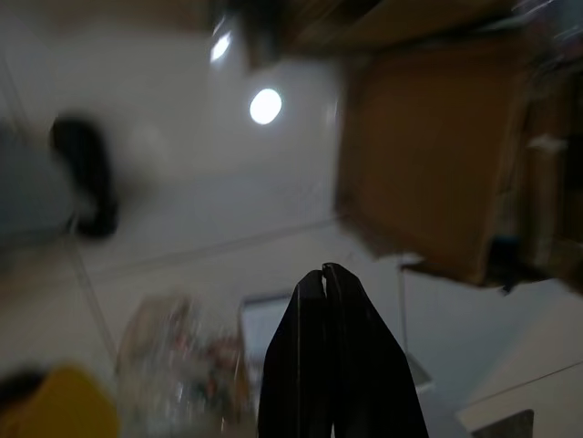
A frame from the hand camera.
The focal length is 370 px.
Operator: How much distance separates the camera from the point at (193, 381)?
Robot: 681 mm
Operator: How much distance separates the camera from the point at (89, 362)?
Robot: 650 mm
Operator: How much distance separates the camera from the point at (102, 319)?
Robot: 638 mm
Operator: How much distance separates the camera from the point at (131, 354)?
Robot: 653 mm
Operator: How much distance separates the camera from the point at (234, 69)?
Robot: 579 mm
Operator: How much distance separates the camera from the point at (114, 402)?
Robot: 669 mm
